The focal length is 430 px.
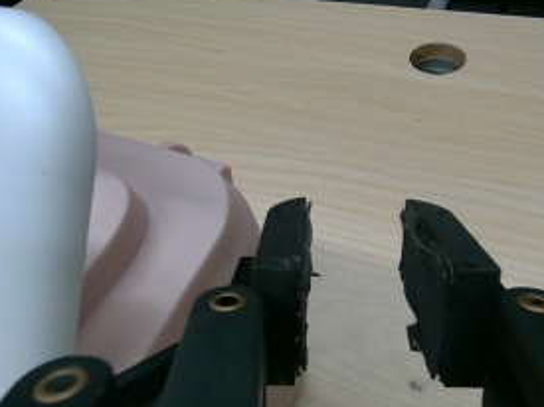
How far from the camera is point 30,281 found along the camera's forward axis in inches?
3.78

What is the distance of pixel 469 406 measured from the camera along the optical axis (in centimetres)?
19.9

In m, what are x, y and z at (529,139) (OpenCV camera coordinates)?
(0.187, -0.047, 0.294)

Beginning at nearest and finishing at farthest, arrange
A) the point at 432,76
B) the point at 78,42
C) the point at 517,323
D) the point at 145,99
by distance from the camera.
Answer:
the point at 517,323, the point at 432,76, the point at 145,99, the point at 78,42

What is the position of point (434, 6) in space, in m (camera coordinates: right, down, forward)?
(0.586, -0.711, 1.497)

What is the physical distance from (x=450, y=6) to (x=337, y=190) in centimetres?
152.6

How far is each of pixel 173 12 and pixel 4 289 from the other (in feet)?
1.574

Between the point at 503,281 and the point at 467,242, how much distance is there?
0.604ft

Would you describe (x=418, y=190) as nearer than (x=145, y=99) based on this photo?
Yes

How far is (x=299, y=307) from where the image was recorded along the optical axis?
77 millimetres

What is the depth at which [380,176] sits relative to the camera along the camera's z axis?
0.298 m

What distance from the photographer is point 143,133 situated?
0.380m

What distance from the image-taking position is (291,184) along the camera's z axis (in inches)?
12.20

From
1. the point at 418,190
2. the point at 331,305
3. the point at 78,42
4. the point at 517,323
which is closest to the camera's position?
the point at 517,323

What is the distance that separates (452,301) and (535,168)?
0.257 meters

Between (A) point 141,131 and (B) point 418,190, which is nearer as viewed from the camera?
(B) point 418,190

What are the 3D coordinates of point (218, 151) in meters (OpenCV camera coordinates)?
(-0.041, -0.041, 0.347)

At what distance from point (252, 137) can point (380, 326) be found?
0.185m

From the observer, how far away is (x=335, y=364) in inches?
8.88

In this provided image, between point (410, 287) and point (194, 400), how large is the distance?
2.25 inches

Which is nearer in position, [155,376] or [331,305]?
[155,376]

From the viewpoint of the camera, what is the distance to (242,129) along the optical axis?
358 mm

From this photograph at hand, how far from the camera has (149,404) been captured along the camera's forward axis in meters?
0.067
